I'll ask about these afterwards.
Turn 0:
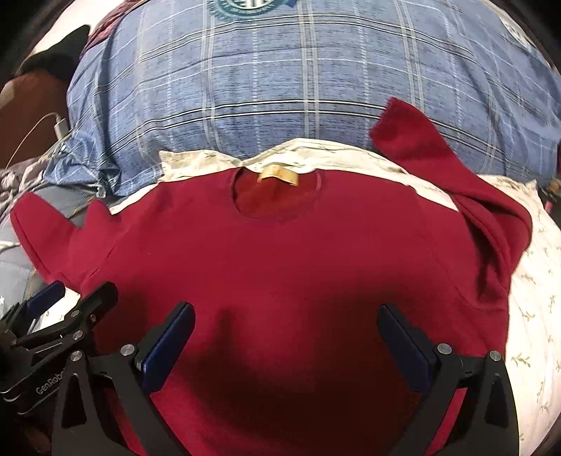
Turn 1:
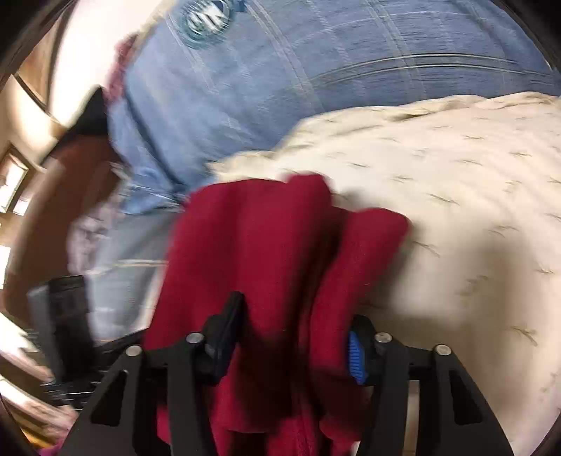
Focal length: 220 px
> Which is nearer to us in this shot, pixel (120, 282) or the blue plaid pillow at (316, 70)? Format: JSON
{"estimate": "blue plaid pillow at (316, 70)"}
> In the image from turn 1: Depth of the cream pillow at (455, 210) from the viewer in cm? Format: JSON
{"estimate_cm": 12.3}
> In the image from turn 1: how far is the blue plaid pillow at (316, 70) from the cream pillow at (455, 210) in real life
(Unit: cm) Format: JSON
{"estimate_cm": 26.3}
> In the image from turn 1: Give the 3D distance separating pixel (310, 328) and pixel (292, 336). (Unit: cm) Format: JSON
{"estimate_cm": 0.9}
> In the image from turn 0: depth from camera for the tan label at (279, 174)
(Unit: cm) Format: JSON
{"estimate_cm": 23.7}
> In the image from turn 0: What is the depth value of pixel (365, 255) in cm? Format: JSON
{"estimate_cm": 15.6}
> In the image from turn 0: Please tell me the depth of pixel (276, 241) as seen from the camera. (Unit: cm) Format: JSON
{"estimate_cm": 17.6}
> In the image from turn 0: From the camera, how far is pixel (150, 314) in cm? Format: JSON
{"estimate_cm": 13.5}
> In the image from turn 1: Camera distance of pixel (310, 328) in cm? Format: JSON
{"estimate_cm": 9.5}
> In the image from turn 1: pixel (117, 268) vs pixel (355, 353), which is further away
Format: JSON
{"estimate": "pixel (117, 268)"}
